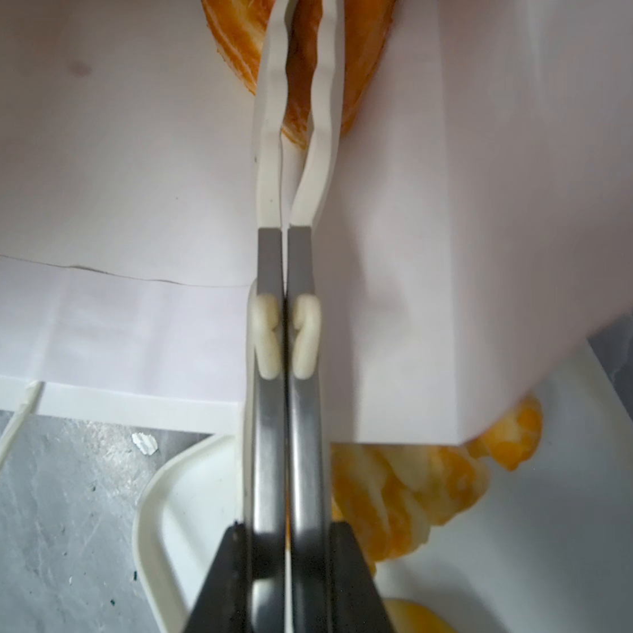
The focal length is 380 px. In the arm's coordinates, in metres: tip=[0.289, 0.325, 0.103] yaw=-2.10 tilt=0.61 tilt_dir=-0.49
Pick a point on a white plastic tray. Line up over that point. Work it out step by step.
White plastic tray: at (570, 577)
Spot straight below the gripper: (280, 544)
Error right in the image ≈ 0.127 m
Error up in the image ≈ -0.044 m
Image right, in the arm's axes = (cos(yaw), sin(yaw)) = (cos(-2.10), sin(-2.10)) = (-0.505, -0.863)
Image up, in the arm's axes = (-sin(yaw), cos(yaw)) = (0.863, -0.505)
Move = error right · image right + error up · image up = 0.127 · (-0.505, -0.863) + (-0.044) · (0.863, -0.505) = (-0.102, -0.087) m
Target = tip + move = (0.289, 0.325) + (-0.102, -0.087) = (0.187, 0.238) m
Distance to move = √((-0.102)² + (-0.087)²) = 0.134 m
Already lined up (within 0.02 m)? 0.134 ≥ 0.02, so no
